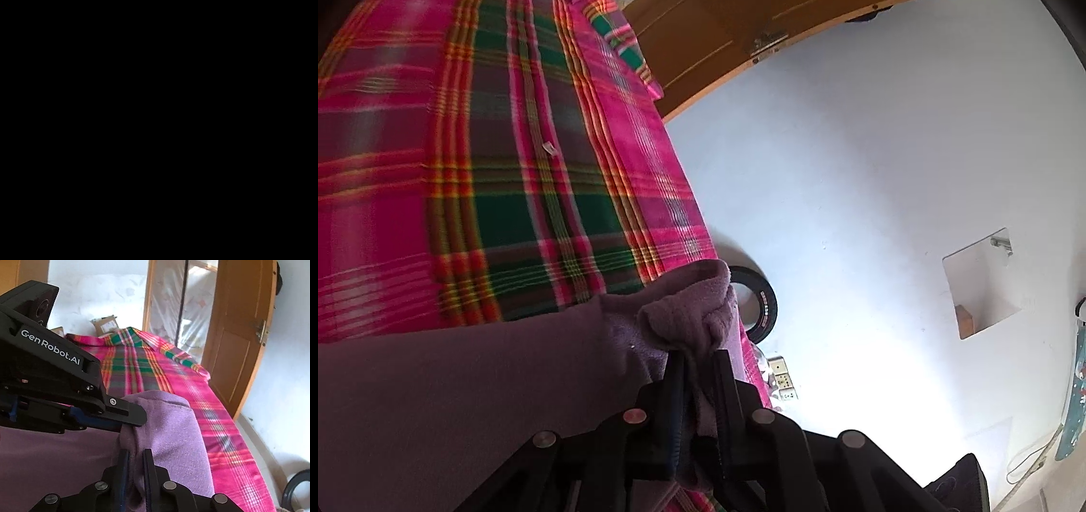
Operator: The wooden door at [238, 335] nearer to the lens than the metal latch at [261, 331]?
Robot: No.
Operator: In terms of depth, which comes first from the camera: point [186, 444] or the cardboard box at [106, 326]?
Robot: Point [186, 444].
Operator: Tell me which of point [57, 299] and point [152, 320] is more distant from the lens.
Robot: Point [152, 320].
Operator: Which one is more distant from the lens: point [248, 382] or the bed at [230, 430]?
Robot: Point [248, 382].
